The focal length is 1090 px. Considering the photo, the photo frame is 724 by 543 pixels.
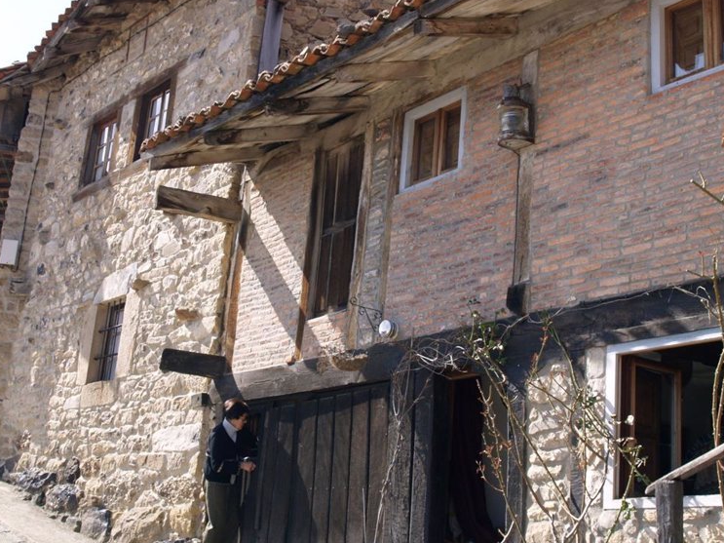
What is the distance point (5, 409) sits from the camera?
1400 cm

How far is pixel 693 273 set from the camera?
237 inches

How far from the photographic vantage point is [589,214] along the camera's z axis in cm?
682

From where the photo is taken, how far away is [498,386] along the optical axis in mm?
6887

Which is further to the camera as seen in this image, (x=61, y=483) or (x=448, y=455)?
(x=61, y=483)

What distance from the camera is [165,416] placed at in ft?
34.7

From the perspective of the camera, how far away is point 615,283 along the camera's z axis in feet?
21.4

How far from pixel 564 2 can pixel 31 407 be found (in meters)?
8.77

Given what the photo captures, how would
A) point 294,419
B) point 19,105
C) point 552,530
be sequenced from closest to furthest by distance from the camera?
point 552,530 < point 294,419 < point 19,105

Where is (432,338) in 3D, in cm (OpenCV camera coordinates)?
(50, 48, 772)

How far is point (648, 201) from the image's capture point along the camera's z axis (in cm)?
645

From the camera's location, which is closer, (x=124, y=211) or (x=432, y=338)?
(x=432, y=338)

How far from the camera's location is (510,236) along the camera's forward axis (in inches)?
290

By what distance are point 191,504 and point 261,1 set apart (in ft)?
16.6

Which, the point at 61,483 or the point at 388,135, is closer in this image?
the point at 388,135

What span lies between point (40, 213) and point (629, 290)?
10.4 m

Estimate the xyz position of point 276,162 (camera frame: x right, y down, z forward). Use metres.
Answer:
(-0.81, -1.03, 10.21)

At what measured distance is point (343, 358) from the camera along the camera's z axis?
27.5 feet

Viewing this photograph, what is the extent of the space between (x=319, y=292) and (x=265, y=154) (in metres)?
1.77

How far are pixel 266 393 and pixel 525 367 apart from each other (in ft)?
10.0

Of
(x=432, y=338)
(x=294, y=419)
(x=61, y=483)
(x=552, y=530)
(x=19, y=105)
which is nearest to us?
(x=552, y=530)

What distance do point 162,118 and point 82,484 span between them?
422cm

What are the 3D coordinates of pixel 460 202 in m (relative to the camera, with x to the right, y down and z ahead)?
(0.71, -0.50, 7.85)
